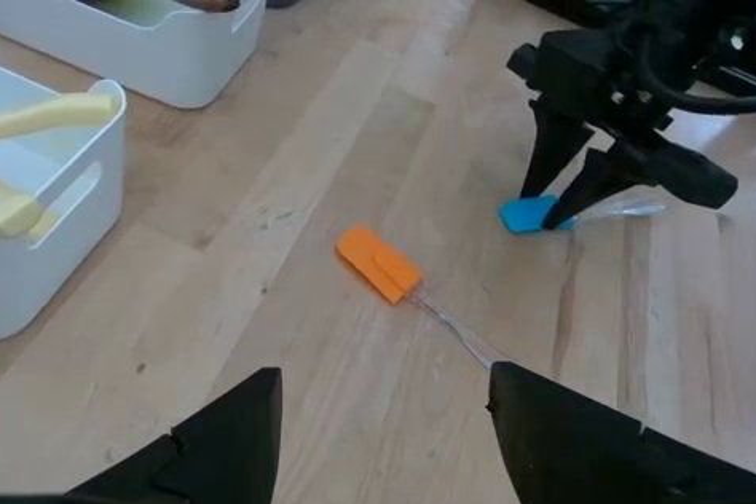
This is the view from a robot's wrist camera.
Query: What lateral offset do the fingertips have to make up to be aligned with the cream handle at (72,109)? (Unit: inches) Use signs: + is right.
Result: -5.4
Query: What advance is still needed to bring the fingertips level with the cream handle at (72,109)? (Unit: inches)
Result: 6.6
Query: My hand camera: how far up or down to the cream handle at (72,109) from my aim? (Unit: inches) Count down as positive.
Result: -2.1
